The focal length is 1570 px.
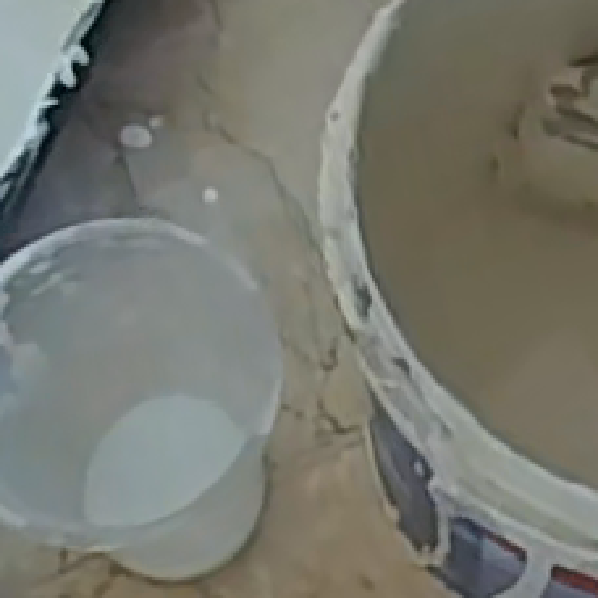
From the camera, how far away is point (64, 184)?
576mm

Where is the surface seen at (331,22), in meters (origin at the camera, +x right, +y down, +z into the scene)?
(0.012, -0.106, 0.597)

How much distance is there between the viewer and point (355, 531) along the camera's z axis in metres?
0.529

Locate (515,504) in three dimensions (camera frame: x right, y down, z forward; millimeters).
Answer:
(47, 45, 345)

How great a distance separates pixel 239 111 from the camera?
58.5 cm

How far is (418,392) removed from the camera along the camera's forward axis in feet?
1.159

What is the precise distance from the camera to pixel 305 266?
0.566 m

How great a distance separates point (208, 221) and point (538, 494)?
25.6 centimetres

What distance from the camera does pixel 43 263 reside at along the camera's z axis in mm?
441

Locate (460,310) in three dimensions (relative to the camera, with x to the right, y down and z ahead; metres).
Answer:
(0.072, 0.005, 0.703)

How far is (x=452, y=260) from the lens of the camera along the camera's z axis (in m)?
0.701

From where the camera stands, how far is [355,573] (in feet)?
1.720

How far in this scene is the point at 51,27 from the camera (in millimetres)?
582
